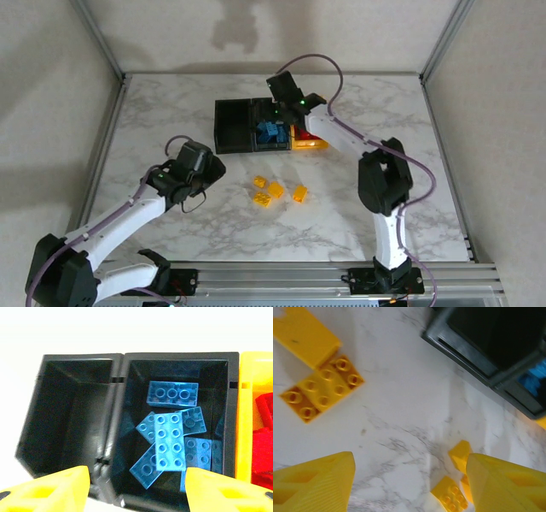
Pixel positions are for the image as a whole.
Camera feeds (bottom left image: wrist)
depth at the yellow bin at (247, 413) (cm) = 14
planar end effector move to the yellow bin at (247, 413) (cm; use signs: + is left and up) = -9, +1
